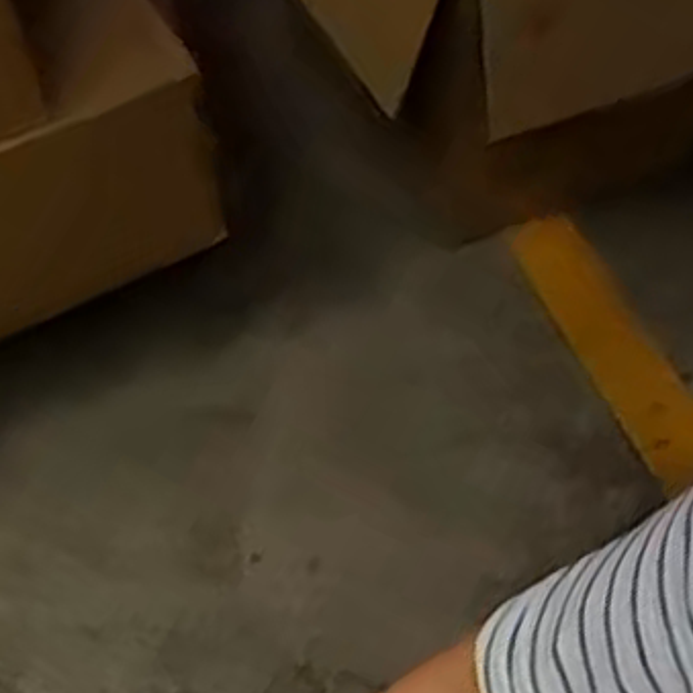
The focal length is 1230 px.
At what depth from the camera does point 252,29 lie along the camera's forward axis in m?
1.565

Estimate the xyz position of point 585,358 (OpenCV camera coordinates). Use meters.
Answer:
(0.284, 0.016, 1.456)

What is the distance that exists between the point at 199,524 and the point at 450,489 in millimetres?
291

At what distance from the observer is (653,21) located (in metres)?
1.421

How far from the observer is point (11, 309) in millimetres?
1405

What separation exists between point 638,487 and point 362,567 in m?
0.334

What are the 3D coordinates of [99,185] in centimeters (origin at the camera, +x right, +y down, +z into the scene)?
(-26.0, -16.6, 134.1)

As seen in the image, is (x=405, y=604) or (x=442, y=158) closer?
(x=405, y=604)

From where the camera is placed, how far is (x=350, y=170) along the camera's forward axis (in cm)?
156.4

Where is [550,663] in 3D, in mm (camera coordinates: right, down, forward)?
(68, 105, 394)

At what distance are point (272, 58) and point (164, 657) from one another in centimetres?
73.0

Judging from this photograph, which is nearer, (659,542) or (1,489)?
(659,542)

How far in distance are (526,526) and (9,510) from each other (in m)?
0.591

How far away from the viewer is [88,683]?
1.291m

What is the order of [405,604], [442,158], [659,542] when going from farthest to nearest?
[442,158]
[405,604]
[659,542]

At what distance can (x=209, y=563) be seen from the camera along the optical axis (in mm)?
1361

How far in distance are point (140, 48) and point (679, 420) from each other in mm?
722

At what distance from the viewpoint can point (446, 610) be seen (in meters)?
1.350

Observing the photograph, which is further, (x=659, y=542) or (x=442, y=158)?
(x=442, y=158)

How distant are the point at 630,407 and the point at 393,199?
399 mm

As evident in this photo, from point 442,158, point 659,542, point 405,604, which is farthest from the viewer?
point 442,158

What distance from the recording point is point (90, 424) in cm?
146.4

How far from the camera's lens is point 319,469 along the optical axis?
141.2cm
